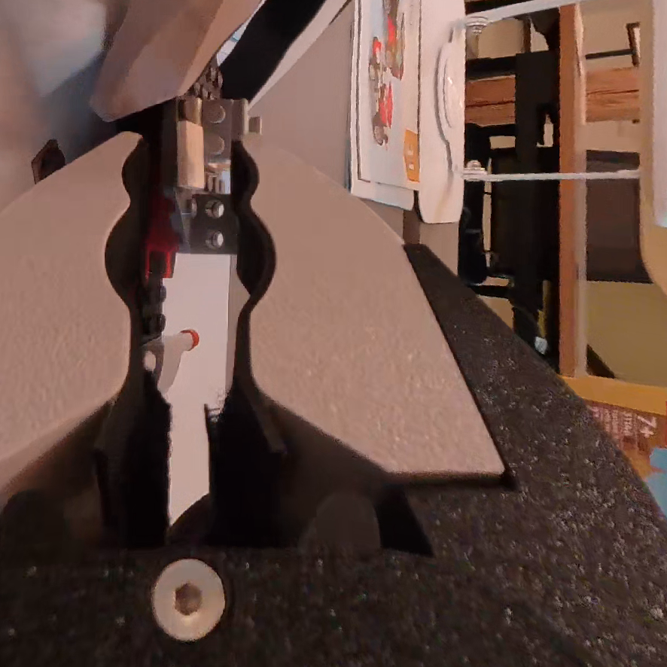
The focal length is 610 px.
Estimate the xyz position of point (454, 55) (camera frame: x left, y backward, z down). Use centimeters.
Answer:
(-10.7, -53.2, -25.1)

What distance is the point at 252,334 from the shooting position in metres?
0.081

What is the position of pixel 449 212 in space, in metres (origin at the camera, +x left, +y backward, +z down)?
(-0.098, -0.564, -0.114)

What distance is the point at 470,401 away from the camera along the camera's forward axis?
3.18 inches

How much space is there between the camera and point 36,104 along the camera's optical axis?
13.3 cm

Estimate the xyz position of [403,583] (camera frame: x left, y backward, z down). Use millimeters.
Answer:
(-5, -61, 20)

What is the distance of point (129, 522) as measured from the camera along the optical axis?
0.516 feet

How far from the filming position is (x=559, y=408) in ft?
0.271

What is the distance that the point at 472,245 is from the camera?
1.712 meters

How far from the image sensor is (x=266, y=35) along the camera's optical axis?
6.63 inches

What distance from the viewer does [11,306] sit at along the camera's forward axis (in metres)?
0.077

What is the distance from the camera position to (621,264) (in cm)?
224.1
